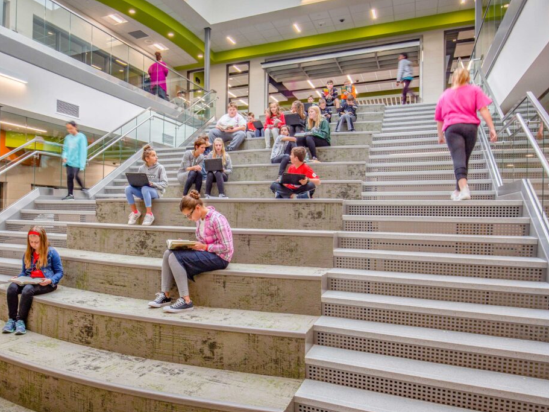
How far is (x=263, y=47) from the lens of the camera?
17768mm

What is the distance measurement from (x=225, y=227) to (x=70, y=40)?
827 centimetres

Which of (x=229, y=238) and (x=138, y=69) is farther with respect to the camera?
(x=138, y=69)

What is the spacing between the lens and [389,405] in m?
2.73

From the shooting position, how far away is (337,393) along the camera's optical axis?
2839mm

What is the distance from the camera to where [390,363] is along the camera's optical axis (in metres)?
3.00

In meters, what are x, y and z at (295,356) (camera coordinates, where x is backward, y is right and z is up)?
(-3.01, 0.12, -1.03)

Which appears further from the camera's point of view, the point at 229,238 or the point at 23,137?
the point at 23,137

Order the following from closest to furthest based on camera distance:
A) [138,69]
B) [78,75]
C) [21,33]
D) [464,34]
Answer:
[21,33], [78,75], [138,69], [464,34]

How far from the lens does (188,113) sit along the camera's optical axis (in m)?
12.0

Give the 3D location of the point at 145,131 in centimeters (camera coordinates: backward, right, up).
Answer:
(-955, -306, 175)

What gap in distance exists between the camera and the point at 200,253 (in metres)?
3.66

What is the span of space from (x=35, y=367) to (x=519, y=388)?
3153 mm

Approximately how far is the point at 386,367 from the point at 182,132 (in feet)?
30.8

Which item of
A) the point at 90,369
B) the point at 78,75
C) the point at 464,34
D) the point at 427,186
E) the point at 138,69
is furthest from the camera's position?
the point at 464,34

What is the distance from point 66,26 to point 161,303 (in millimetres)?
8567

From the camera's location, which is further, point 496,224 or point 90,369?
point 496,224

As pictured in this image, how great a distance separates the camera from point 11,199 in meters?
6.79

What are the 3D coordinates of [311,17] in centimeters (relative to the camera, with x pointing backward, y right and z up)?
(-1562, 129, 694)

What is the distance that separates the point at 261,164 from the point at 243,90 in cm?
1329

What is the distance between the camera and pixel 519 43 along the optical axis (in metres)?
7.29

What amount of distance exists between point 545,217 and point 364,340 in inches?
77.8

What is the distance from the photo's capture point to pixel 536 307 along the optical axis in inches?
132
